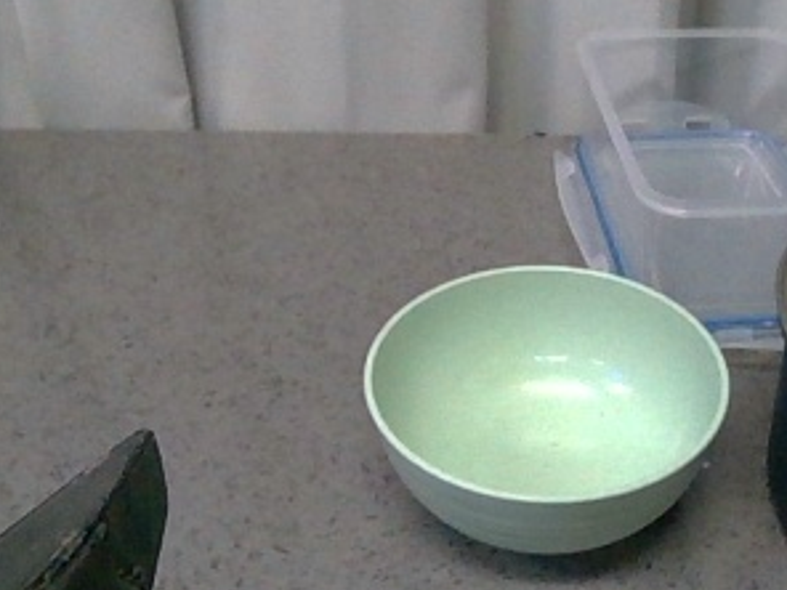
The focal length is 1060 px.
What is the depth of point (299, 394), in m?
0.480
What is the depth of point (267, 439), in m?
0.454
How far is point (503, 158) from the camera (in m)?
0.682
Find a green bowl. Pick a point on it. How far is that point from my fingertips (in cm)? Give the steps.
Where the fingertips would meet: at (579, 458), depth ≈ 10.0 cm
Green bowl: at (543, 399), depth ≈ 45.6 cm
Forward = object depth − fingertip depth = 45.6 − 10.0 = 35.6 cm
Right of the fingertips ≈ 1.3 cm
Down from the fingertips ≈ 5.5 cm
Distance = √(forward² + right² + down²) = √(35.6² + 1.3² + 5.5²) = 36.0 cm
